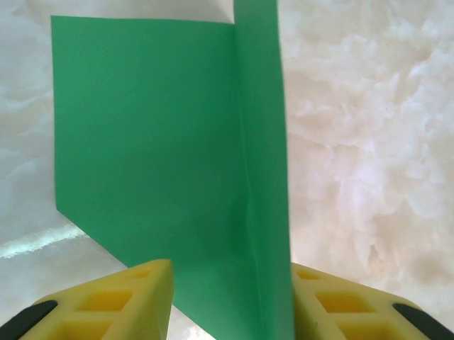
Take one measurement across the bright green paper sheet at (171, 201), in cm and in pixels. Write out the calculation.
Physical size ≈ 15.3 cm
Edge pixels: (164, 19), (176, 306)
Size in the image = sqrt((176 - 164)^2 + (306 - 19)^2) = 287 px
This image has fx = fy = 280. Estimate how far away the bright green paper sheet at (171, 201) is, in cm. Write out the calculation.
Depth = focal length * physical size / size in the image = 280 * 15.3 / 287 = 14.9 cm
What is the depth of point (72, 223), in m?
0.14
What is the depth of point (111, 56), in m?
0.14
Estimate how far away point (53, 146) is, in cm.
13.5
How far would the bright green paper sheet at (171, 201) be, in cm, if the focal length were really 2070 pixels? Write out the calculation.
Depth = focal length * physical size / size in the image = 2070 * 15.3 / 287 = 110.4 cm
